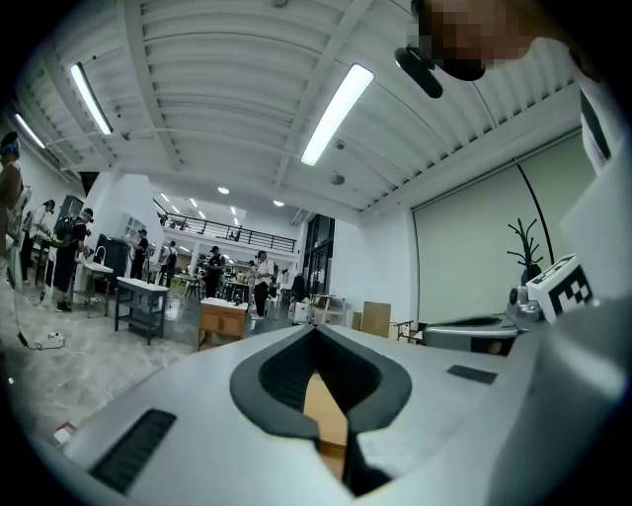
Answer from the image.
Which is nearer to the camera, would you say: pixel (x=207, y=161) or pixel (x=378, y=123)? Pixel (x=378, y=123)
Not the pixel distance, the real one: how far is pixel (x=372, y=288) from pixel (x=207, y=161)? 12 ft
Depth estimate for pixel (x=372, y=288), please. 8 ft
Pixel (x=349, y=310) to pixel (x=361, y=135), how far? 10 ft
